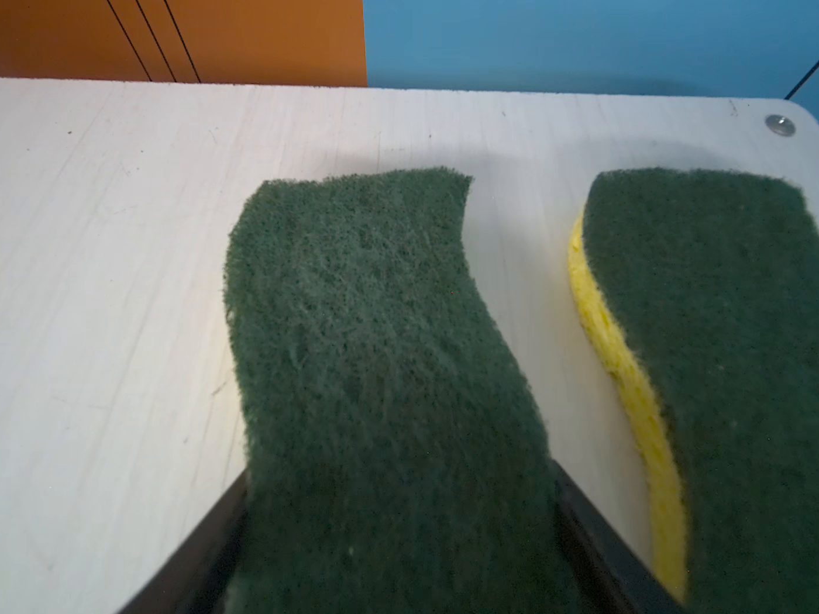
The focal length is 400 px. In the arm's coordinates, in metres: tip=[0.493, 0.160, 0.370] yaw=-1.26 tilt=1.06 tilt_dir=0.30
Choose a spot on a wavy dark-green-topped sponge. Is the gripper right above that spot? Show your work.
Wavy dark-green-topped sponge: at (367, 340)
Where the gripper would land: (404, 484)
Error right in the image ≈ -0.009 m
Error up in the image ≈ 0.026 m
Image right, in the arm's axes = (cos(yaw), sin(yaw)) = (cos(-1.26), sin(-1.26)) = (0.306, -0.952)
Image up, in the arm's axes = (-sin(yaw), cos(yaw)) = (0.952, 0.306)
Move = error right × image right + error up × image up = -0.009 × (0.306, -0.952) + 0.026 × (0.952, 0.306) = (0.022, 0.017) m
Goal = tip + move = (0.493, 0.160) + (0.022, 0.017) = (0.515, 0.177) m
Length of the move = √(0.022² + 0.017²) = 0.028 m
Lined up (within 0.02 m)? 0.028 ≥ 0.02, so no
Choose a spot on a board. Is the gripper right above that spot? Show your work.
Board: at (42, 280)
Where the gripper would land: (404, 484)
Error right in the image ≈ -0.118 m
Error up in the image ≈ 0.055 m
Image right, in the arm's axes = (cos(yaw), sin(yaw)) = (cos(-1.26), sin(-1.26)) = (0.306, -0.952)
Image up, in the arm's axes = (-sin(yaw), cos(yaw)) = (0.952, 0.306)
Move = error right × image right + error up × image up = -0.118 × (0.306, -0.952) + 0.055 × (0.952, 0.306) = (0.016, 0.129) m
Goal = tip + move = (0.493, 0.160) + (0.016, 0.129) = (0.509, 0.289) m
Length of the move = √(0.016² + 0.129²) = 0.130 m
Lined up (within 0.02 m)? 0.130 ≥ 0.02, so no
